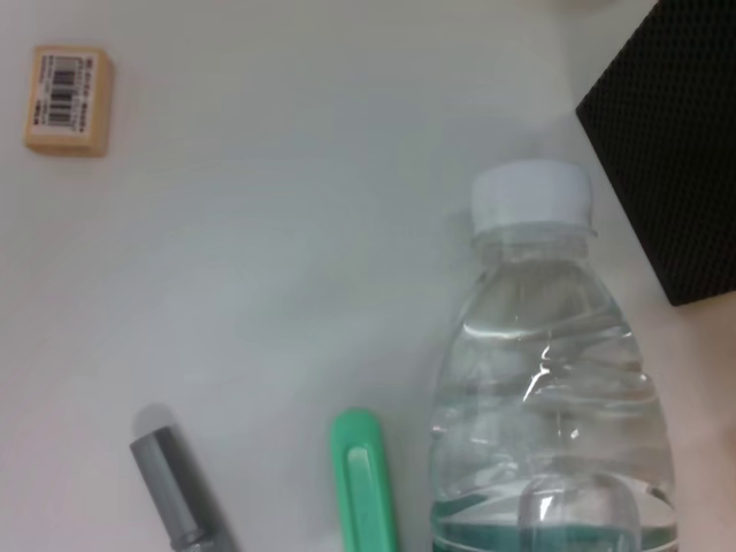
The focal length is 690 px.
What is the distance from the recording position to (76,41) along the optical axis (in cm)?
22.8

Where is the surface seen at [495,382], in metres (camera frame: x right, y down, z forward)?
(0.032, 0.028, 0.187)

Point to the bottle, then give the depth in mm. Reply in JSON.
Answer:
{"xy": [551, 381], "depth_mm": 185}

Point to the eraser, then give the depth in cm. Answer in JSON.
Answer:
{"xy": [69, 97], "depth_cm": 21.4}

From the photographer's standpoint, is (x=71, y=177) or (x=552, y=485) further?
(x=71, y=177)

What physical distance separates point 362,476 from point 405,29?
14.4cm

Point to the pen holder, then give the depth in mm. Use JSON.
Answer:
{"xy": [673, 173], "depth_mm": 185}

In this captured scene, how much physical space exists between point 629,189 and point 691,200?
1.19 inches

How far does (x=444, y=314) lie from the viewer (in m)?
0.216

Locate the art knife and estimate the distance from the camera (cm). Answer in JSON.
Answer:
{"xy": [366, 484], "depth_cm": 20.1}

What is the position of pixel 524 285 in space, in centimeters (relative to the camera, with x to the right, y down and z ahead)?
(4.2, 0.2, 19.5)

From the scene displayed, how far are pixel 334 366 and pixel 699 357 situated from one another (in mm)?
113

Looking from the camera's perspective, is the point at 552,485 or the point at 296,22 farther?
the point at 296,22

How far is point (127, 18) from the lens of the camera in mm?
230

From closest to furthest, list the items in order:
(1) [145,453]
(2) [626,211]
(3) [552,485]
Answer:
1. (3) [552,485]
2. (1) [145,453]
3. (2) [626,211]

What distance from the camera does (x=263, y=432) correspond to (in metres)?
0.209

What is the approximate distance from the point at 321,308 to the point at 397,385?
0.033 metres

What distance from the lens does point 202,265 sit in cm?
21.6

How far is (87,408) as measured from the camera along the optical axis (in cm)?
20.8

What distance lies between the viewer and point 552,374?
0.610 ft

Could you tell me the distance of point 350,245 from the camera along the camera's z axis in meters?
0.219
